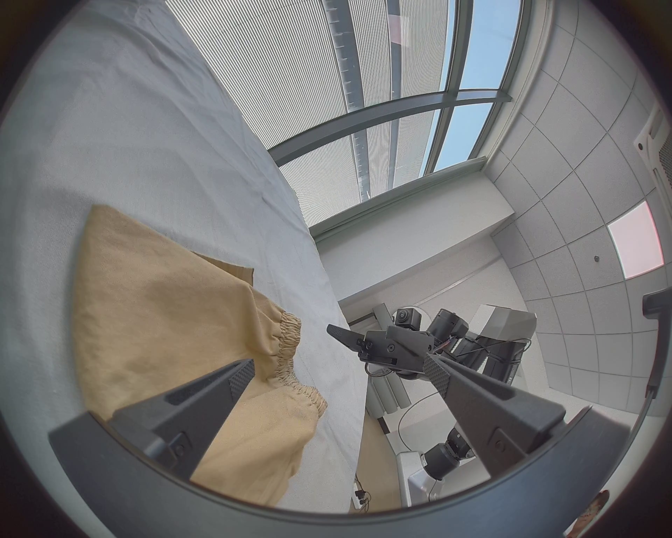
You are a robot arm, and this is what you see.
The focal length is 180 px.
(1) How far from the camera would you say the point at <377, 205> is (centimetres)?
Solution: 197.7 cm
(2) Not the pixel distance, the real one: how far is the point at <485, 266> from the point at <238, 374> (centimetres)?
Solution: 339.8 cm
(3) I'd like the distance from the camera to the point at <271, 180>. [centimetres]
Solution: 77.3 cm
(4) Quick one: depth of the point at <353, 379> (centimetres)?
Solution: 59.2 cm
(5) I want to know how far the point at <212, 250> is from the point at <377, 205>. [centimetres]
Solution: 200.1 cm
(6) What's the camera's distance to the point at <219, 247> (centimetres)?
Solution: 23.5 cm
